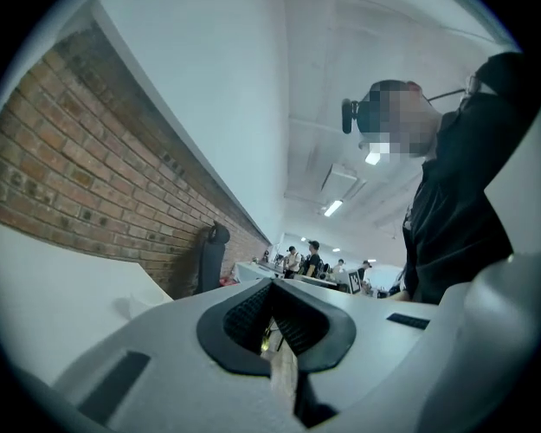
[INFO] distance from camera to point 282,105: 5.0 ft.
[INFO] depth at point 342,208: 14.4 ft.
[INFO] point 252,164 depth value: 4.3 ft.
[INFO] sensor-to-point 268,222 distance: 10.2 ft.
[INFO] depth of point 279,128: 5.7 ft.
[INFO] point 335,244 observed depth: 16.7 ft.
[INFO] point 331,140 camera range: 7.3 ft.
